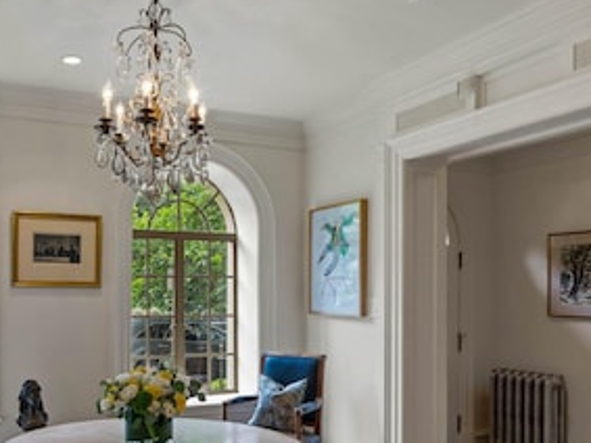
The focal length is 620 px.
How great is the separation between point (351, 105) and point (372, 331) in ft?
5.08

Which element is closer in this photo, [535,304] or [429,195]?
[429,195]

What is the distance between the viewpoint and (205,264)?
16.3 feet

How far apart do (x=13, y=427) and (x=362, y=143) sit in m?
3.03

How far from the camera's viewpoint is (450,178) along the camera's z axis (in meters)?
5.89

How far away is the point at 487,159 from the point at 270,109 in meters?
2.40

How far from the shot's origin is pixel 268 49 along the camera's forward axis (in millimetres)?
3565

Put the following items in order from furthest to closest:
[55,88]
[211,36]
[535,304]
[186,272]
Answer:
[535,304]
[186,272]
[55,88]
[211,36]

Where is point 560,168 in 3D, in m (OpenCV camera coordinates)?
(2.10, -0.39, 5.74)

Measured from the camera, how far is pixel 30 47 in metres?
3.30

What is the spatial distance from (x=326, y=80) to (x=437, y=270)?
4.53 feet

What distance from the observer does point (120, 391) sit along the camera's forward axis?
2317 mm

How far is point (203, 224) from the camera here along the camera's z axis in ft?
16.5

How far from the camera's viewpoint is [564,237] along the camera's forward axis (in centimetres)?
561

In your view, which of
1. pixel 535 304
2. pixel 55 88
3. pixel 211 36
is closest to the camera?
pixel 211 36

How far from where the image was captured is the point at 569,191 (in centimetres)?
566

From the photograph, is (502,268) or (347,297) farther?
(502,268)

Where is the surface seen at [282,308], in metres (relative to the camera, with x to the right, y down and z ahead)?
(-0.12, 0.68, 4.84)

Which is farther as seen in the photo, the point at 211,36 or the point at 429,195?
the point at 429,195

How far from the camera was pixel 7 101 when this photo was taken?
3918 millimetres

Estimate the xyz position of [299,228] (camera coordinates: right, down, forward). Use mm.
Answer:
(3, 75, 5047)

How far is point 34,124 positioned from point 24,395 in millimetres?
1812

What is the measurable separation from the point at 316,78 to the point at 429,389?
2070 millimetres
